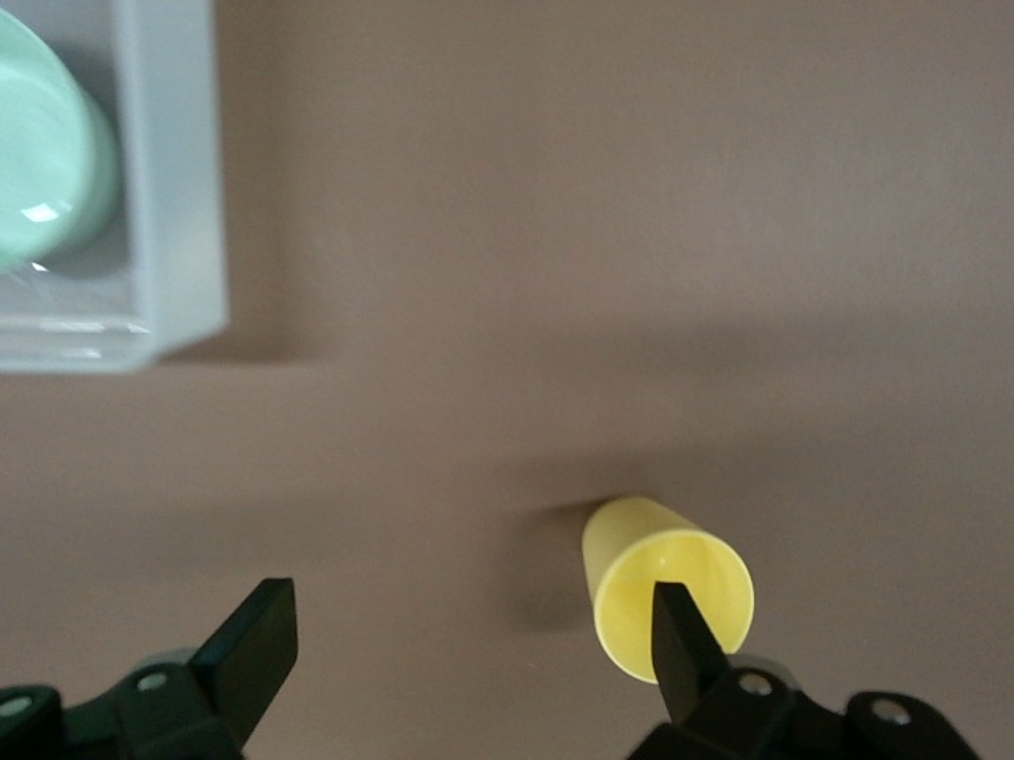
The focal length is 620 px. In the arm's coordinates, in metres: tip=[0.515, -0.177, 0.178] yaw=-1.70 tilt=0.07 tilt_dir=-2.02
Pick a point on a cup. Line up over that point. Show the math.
Cup: pixel (639, 545)
Going straight down, the gripper lands at: (470, 461)
Offset right in the image: about 0.073 m
Offset up in the image: about -0.021 m
Image right, in the arm's axes = (cos(yaw), sin(yaw)) = (cos(-1.70), sin(-1.70)) = (-0.129, -0.992)
Image up, in the arm's axes = (-sin(yaw), cos(yaw)) = (0.992, -0.129)
Move = offset right * image right + offset up * image up = 0.073 * (-0.129, -0.992) + (-0.021) * (0.992, -0.129) = (-0.030, -0.070) m
Target = tip + move = (0.515, -0.177) + (-0.030, -0.070) = (0.485, -0.247) m
Length of the move = sqrt((-0.030)^2 + (-0.070)^2) = 0.076 m
Lined up before the move (within 0.02 m)? 0.076 >= 0.02, so no
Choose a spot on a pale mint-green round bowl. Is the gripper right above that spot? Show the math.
Pale mint-green round bowl: pixel (57, 143)
Going straight down, the gripper lands at: (470, 461)
Offset right in the image: about -0.205 m
Offset up in the image: about 0.173 m
Image right, in the arm's axes = (cos(yaw), sin(yaw)) = (cos(-1.70), sin(-1.70)) = (-0.129, -0.992)
Image up, in the arm's axes = (-sin(yaw), cos(yaw)) = (0.992, -0.129)
Move = offset right * image right + offset up * image up = -0.205 * (-0.129, -0.992) + 0.173 * (0.992, -0.129) = (0.198, 0.181) m
Target = tip + move = (0.515, -0.177) + (0.198, 0.181) = (0.713, 0.004) m
Length of the move = sqrt(0.198^2 + 0.181^2) = 0.268 m
Lined up (within 0.02 m)? 0.268 >= 0.02, so no
